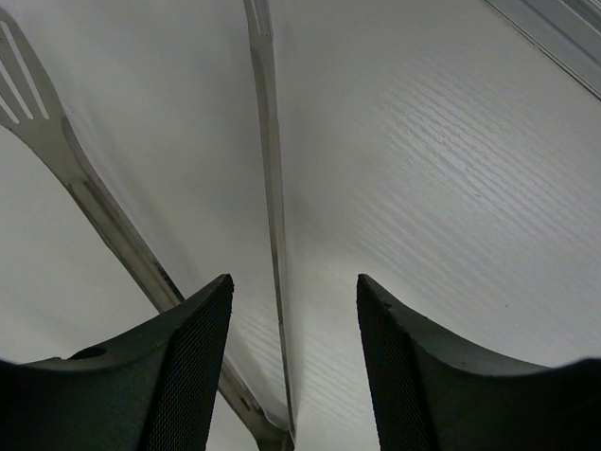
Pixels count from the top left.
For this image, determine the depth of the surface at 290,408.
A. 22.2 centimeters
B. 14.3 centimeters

A.

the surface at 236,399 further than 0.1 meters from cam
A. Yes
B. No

A.

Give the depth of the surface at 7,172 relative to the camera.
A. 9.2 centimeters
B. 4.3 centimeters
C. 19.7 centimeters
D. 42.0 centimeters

C.

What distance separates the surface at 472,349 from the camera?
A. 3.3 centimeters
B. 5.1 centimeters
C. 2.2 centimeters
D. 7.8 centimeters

D.

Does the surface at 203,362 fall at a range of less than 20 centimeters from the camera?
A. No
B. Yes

B.

